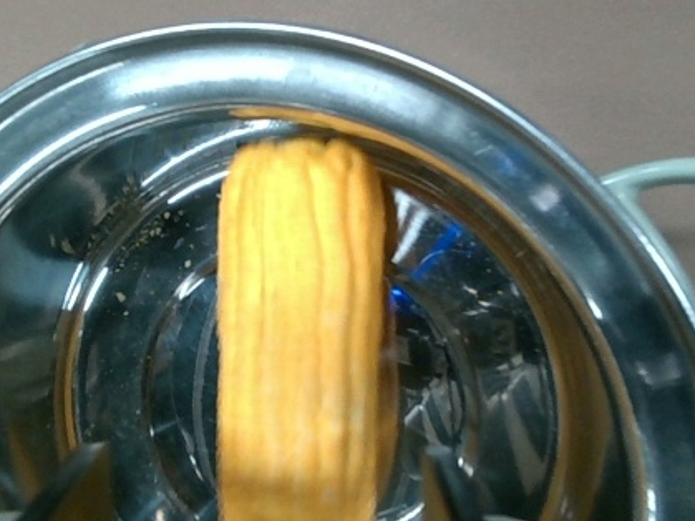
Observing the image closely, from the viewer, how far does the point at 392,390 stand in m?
0.209

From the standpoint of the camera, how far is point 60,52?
0.991 feet

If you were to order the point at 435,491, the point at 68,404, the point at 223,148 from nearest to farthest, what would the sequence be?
the point at 435,491 → the point at 223,148 → the point at 68,404

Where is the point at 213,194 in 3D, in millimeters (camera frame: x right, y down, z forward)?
(-45, -22, 213)

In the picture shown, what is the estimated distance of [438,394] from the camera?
0.783 ft

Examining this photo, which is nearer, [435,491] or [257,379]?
[435,491]

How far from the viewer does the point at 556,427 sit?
20.5 centimetres

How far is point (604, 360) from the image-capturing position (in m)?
0.159

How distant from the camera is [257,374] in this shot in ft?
0.590

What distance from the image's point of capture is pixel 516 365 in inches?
8.67

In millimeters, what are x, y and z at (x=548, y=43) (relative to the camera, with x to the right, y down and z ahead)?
(81, -88, 262)

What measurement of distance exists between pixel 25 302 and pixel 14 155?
0.058m

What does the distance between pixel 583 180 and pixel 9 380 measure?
0.609 feet

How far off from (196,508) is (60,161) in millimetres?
143

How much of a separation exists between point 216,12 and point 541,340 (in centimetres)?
20.1

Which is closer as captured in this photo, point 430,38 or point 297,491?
point 297,491

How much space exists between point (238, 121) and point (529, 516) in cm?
15.6

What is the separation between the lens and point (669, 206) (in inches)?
10.14

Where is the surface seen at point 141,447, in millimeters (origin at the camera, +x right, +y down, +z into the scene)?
(-78, 70, 240)

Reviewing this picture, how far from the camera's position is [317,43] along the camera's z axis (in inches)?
5.91

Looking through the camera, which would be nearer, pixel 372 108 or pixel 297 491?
pixel 372 108

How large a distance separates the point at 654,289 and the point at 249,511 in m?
0.122

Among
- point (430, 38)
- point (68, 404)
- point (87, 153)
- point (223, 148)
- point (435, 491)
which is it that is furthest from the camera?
point (430, 38)
